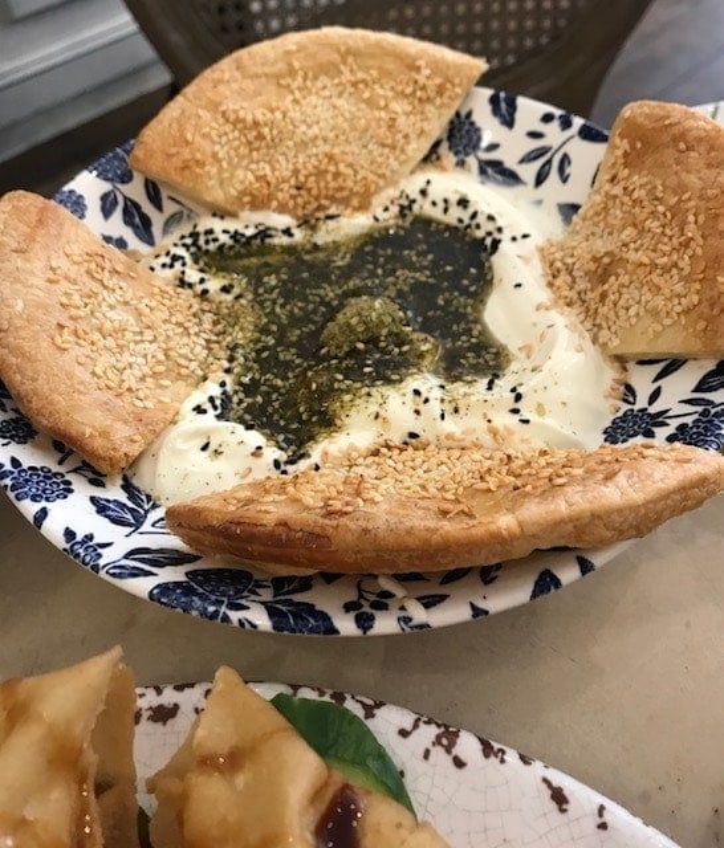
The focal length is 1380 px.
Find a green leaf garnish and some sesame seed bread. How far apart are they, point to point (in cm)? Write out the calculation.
Green leaf garnish: pixel (345, 745), depth ≈ 33.7 cm
Sesame seed bread: pixel (305, 122), depth ≈ 47.0 cm
Difference in the image plane ≈ 18.2 cm
Depth difference = 47.0 - 33.7 = 13.3 cm
Total distance = √(difference in the image plane² + depth difference²) = √(18.2² + 13.3²) = 22.5 cm
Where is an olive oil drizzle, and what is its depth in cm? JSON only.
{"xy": [350, 322], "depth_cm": 42.5}
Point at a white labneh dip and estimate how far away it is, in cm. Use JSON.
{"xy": [414, 406], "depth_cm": 40.0}
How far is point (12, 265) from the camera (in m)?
0.410
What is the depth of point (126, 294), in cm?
42.7
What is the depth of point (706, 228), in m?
0.400
